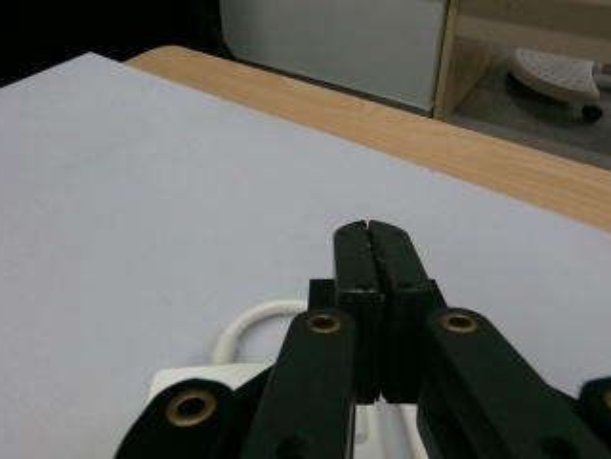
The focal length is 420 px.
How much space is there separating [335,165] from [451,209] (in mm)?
87

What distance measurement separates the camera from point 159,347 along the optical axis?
0.20m

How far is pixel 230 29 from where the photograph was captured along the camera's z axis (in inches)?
64.22

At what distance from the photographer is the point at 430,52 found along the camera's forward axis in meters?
1.27

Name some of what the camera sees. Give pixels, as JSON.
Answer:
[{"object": "cord", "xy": [228, 343]}]

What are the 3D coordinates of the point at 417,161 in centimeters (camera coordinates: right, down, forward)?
(9.0, -5.4, 32.7)

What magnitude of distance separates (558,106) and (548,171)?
1.49m

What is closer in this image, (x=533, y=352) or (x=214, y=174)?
(x=533, y=352)

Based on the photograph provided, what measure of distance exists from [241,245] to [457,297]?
0.404ft

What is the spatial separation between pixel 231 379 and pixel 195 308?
6.6 cm

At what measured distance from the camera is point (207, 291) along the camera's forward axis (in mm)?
223

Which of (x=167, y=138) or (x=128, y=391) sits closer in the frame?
(x=128, y=391)

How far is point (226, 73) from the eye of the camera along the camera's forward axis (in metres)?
0.46

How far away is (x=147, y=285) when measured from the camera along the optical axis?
22.8 cm

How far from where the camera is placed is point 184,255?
243 millimetres

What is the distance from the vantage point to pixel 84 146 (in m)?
0.33

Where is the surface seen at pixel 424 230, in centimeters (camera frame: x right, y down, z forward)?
(7.2, 0.1, 24.5)

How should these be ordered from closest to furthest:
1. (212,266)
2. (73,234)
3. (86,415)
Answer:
(86,415)
(212,266)
(73,234)
